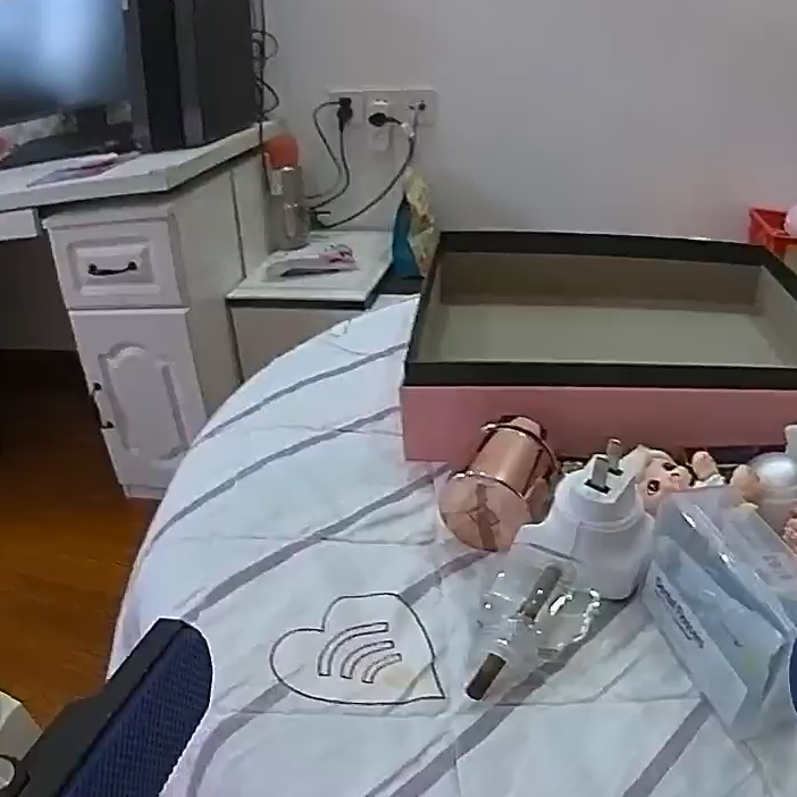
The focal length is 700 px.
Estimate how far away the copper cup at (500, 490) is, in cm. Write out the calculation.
True span: about 6.6 cm
Edge pixels: (465, 541), (543, 429)
Span in pixels = sqrt((543 - 465)^2 + (541 - 429)^2) = 136 px
Depth = focal length * true span / span in pixels = 700 * 6.6 / 136 = 34.0 cm
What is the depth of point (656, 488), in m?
0.327
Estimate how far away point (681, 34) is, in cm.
132.1
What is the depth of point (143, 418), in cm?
131.6
